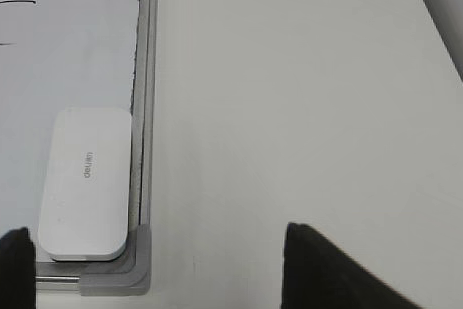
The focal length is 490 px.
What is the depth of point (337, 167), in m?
0.398
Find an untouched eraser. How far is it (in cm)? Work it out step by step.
Pixel: (86, 188)
Edges: (45, 182), (128, 186)
Span in the image = sqrt((128 - 45)^2 + (186 - 182)^2) = 83 px
Physical span: about 6.0 cm
Distance = focal length * physical span / span in the image = 490 * 6.0 / 83 = 35.4 cm
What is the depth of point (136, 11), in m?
0.510
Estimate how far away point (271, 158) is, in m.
0.403
